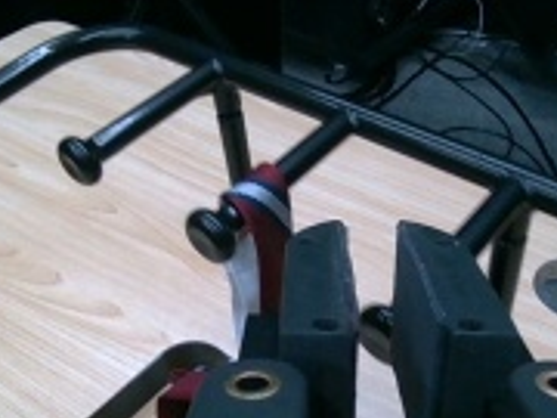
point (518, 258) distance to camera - 15.4cm
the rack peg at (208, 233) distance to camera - 13.7cm
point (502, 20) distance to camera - 176.7cm
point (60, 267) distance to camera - 40.6cm
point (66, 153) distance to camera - 16.1cm
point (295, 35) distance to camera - 154.5cm
